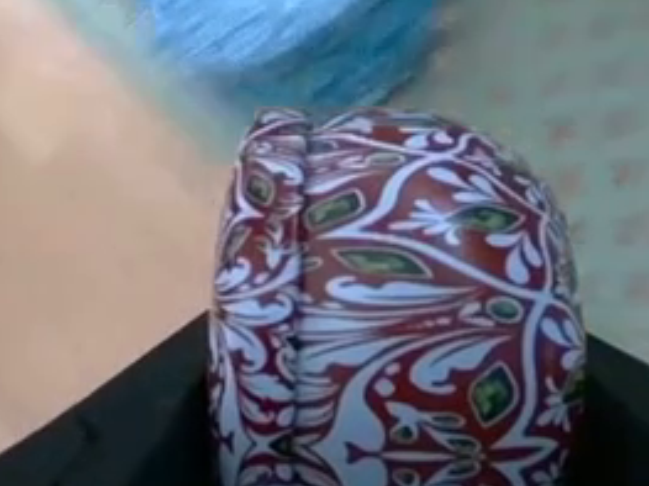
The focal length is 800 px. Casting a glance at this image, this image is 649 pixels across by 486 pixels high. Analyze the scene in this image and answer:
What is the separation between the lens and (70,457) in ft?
0.216

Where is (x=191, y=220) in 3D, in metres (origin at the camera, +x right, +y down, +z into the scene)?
(-0.061, -0.011, 0.366)

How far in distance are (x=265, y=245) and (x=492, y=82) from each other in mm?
103

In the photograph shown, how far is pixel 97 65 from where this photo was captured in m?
0.429

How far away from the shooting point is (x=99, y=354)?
362 millimetres

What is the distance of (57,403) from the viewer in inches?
14.25

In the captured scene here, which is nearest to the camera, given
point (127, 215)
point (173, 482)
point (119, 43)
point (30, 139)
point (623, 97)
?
point (173, 482)

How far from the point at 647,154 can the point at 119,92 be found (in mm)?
319

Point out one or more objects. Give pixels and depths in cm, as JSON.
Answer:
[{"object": "candle stick holder", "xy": [393, 356], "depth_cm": 7.8}]

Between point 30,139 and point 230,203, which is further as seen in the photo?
point 30,139

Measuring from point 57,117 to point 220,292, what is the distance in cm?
37.8

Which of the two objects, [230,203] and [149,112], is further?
[149,112]

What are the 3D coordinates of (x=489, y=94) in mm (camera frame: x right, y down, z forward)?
(35, -31, 168)

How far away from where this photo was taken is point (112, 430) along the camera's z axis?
0.232 feet

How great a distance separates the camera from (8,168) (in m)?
0.430

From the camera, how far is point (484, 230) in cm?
8.3

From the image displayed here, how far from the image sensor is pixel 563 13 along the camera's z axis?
0.168 meters
